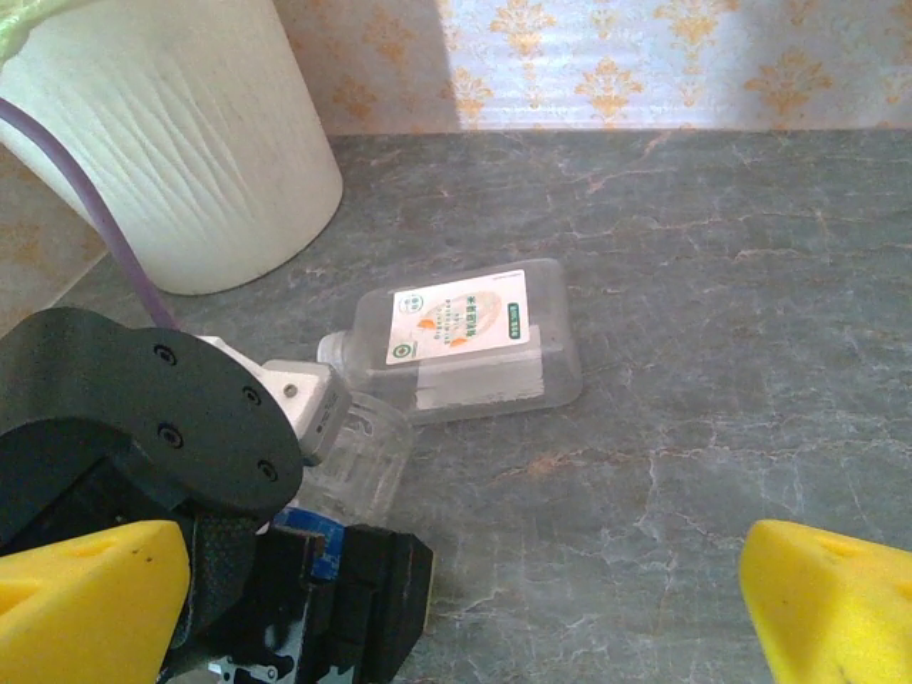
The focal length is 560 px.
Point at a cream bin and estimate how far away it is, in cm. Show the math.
Location: (171, 156)
Endpoints: (48, 184), (303, 82)
Size in pixels = √((303 − 48)² + (184 − 82)²) = 275 px
Actual size ≈ 21.7 cm
Distance from the camera = focal length × actual size ÷ size in pixels = 560 × 21.7 ÷ 275 = 44.2 cm
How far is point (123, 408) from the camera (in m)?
0.114
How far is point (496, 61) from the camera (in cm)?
52.0
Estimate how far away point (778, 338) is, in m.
0.334
